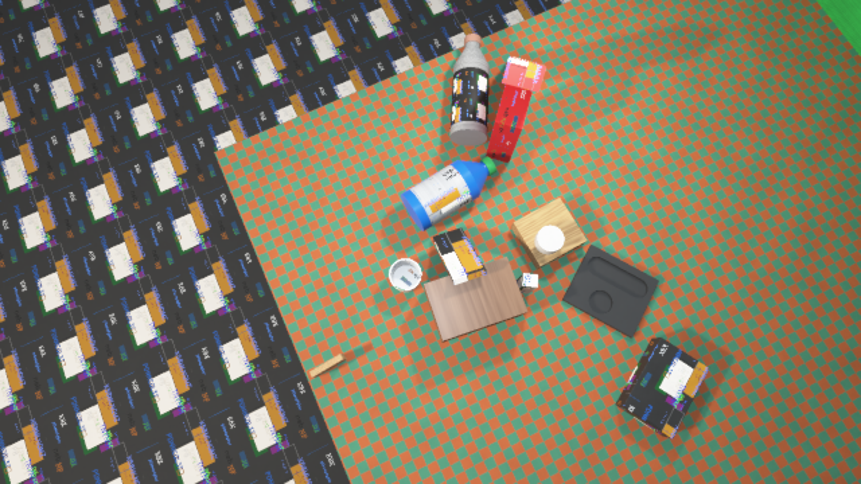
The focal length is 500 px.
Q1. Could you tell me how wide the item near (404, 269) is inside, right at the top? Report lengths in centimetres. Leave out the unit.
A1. 4.6

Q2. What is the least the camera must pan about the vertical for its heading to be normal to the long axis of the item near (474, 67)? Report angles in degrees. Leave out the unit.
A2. 87

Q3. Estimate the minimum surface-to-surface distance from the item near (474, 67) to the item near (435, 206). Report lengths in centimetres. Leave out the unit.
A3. 3.5

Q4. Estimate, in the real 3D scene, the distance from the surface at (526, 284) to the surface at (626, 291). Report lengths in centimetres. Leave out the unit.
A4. 18.6

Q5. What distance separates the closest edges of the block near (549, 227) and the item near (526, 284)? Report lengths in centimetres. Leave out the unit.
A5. 2.4

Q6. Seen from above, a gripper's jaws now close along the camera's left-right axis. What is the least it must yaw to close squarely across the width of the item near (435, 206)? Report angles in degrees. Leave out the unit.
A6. 56

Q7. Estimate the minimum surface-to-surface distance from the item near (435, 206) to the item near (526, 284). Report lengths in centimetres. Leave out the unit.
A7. 14.4

